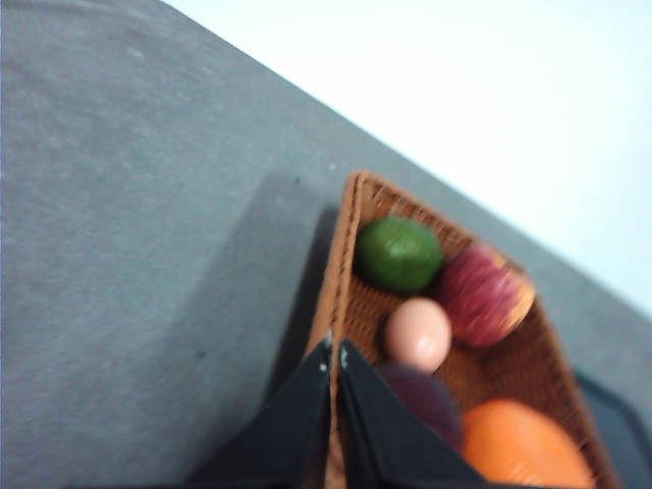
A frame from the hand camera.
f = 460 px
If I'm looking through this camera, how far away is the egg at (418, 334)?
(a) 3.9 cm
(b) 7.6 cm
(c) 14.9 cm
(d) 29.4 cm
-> (d) 29.4 cm
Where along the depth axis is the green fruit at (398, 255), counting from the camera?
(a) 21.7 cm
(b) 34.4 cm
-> (b) 34.4 cm
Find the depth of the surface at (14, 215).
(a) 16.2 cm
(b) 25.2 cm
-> (b) 25.2 cm
